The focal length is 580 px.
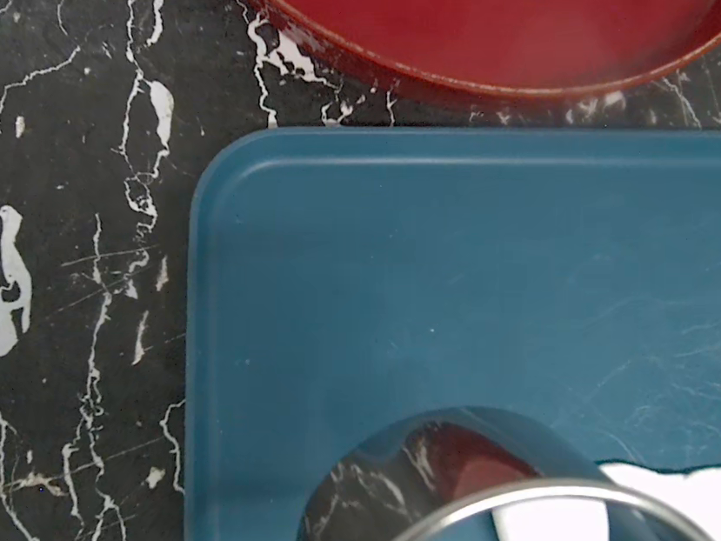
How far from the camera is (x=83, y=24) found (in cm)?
23.2

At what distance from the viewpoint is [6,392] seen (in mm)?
188

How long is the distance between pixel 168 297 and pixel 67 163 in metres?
0.062

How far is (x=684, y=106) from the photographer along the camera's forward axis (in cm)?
27.3

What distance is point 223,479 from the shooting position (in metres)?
0.191

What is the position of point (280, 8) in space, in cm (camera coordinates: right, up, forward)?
(-3.2, 9.3, 22.6)

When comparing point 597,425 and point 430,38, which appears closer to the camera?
point 597,425

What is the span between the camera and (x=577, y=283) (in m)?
0.233

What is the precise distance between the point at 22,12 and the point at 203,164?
0.095 meters

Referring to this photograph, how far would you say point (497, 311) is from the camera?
0.224 m

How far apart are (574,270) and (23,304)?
0.205m

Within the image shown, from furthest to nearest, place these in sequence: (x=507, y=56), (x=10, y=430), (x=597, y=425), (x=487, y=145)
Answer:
(x=507, y=56) > (x=487, y=145) > (x=597, y=425) > (x=10, y=430)

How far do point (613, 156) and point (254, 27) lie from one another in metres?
0.157

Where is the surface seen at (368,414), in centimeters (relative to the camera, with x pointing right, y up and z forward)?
(0.2, -4.8, 20.5)

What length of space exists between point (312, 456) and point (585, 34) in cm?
20.9

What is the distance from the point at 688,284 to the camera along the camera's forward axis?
241 mm

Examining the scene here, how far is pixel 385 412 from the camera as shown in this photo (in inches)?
8.12

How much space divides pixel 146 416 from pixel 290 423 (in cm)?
5.0

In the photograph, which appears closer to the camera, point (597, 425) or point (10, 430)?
point (10, 430)

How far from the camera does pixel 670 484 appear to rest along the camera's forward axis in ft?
0.701

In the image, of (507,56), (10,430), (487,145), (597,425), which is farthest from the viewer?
(507,56)

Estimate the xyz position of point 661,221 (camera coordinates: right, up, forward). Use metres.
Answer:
(0.120, 0.018, 0.248)

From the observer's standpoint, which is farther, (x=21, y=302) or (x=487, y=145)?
(x=487, y=145)
